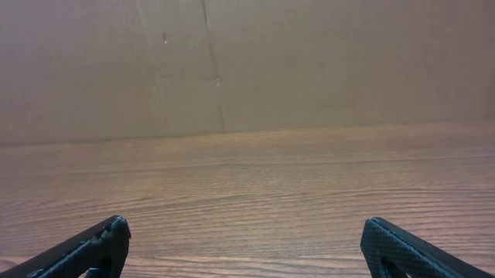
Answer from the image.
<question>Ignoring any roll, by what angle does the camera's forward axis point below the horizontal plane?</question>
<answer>25°</answer>
